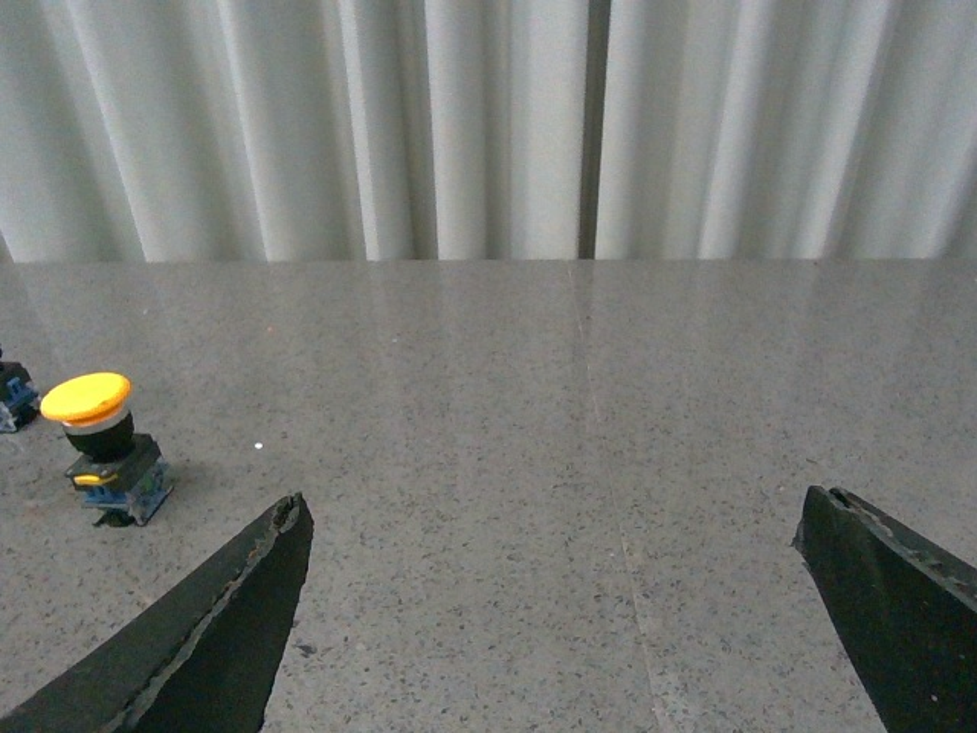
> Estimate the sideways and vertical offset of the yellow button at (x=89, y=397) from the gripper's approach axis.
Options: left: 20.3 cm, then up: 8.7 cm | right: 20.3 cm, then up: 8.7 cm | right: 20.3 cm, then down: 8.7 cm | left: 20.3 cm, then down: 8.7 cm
left: 20.3 cm, then down: 8.7 cm
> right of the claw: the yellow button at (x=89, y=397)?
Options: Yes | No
No
